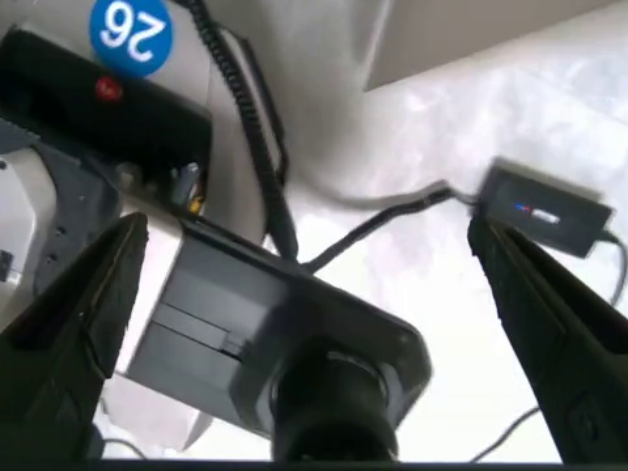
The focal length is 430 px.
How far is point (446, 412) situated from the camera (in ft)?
2.963

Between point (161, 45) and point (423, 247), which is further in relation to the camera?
point (423, 247)

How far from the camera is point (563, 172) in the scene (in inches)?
30.46

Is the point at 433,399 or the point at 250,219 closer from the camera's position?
the point at 250,219

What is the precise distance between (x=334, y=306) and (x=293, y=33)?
1.711ft

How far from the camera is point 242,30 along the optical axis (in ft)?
2.268

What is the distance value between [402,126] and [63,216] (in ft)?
1.867

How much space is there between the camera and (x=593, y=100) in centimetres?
73.5

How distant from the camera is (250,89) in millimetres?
491

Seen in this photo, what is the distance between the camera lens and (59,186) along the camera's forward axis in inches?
13.12

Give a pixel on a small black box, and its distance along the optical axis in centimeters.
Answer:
(544, 208), 73.8 centimeters

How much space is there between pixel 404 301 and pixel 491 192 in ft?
0.821

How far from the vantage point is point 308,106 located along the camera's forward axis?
29.06 inches

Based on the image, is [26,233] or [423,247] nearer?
[26,233]

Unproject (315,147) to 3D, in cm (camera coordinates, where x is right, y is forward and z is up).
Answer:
(0.2, 76.1, 15.6)

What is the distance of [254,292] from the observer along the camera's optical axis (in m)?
0.345

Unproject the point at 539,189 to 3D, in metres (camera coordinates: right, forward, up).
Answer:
(0.368, 0.732, 0.076)

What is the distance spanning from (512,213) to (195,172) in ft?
1.728
